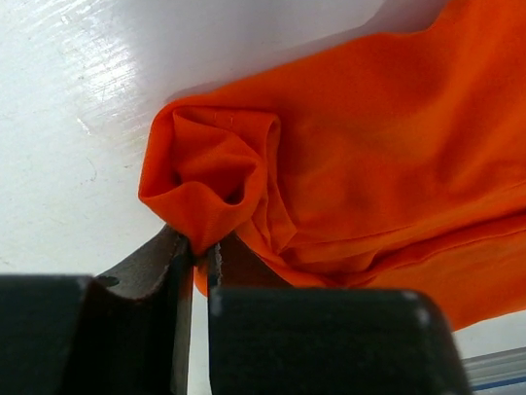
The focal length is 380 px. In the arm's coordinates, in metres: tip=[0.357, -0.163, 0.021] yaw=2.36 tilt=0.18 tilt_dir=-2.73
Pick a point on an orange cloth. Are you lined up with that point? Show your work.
Orange cloth: at (368, 163)
Going straight down, the gripper lands at: (204, 191)
Offset right in the image ≈ 0.062 m
Offset up in the image ≈ 0.017 m
Image right, in the arm's axes = (cos(yaw), sin(yaw)) = (cos(2.36), sin(2.36)) = (-0.710, 0.704)
Image up, in the arm's axes = (-sin(yaw), cos(yaw)) = (-0.704, -0.710)
Move = offset right · image right + offset up · image up = 0.062 · (-0.710, 0.704) + 0.017 · (-0.704, -0.710) = (-0.056, 0.032) m
Goal = tip + move = (0.357, -0.163) + (-0.056, 0.032) = (0.301, -0.131) m
Distance to move = √((-0.056)² + 0.032²) = 0.064 m
Lined up (within 0.02 m)? 0.064 ≥ 0.02, so no
